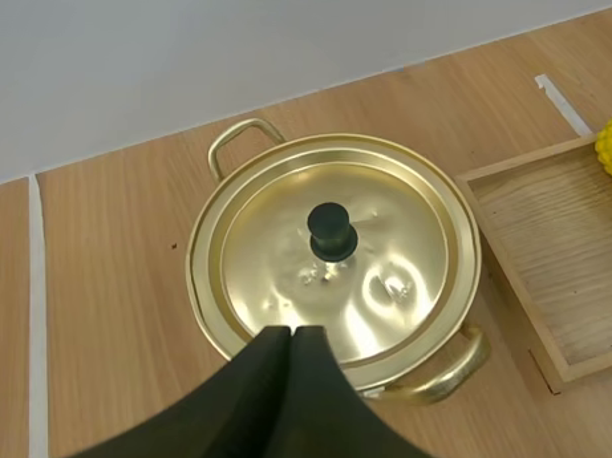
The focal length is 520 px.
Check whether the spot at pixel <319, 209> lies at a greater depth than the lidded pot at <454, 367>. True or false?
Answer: true
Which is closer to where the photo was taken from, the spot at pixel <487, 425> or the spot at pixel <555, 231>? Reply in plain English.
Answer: Measured from the camera, the closer of the spot at pixel <487, 425> and the spot at pixel <555, 231> is the spot at pixel <487, 425>.
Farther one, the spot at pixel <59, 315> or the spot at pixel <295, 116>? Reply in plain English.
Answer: Between the spot at pixel <59, 315> and the spot at pixel <295, 116>, the object deeper in the scene is the spot at pixel <295, 116>.
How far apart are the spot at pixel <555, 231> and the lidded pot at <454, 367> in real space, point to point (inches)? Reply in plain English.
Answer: The distance separating the spot at pixel <555, 231> and the lidded pot at <454, 367> is roughly 6.8 inches.
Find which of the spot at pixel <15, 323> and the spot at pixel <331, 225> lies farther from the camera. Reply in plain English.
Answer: Of the two, the spot at pixel <15, 323> and the spot at pixel <331, 225>, the farther is the spot at pixel <15, 323>.
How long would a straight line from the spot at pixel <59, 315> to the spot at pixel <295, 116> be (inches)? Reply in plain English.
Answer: Between the spot at pixel <59, 315> and the spot at pixel <295, 116>, the distance is 9.7 inches.
